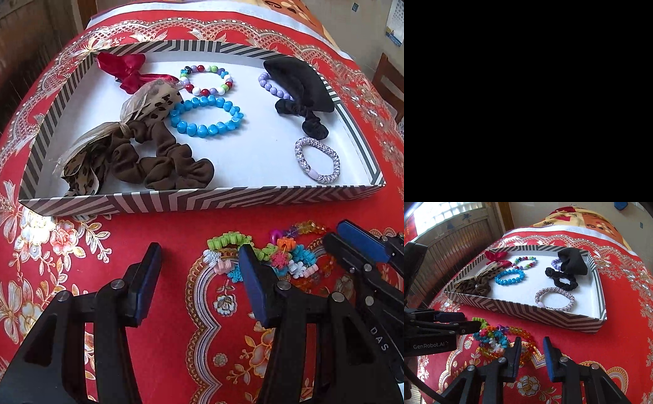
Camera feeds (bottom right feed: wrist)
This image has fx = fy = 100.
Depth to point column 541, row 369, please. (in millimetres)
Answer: Around 102 millimetres.
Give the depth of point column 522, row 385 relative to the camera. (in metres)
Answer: About 0.091 metres from the camera.
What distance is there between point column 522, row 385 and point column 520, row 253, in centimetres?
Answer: Around 33.7 centimetres, point to point.
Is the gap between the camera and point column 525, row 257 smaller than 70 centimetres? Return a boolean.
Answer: true
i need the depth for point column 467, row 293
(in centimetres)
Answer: Depth: 19.9 centimetres.
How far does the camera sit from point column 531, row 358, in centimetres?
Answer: 11.3 centimetres, roughly.
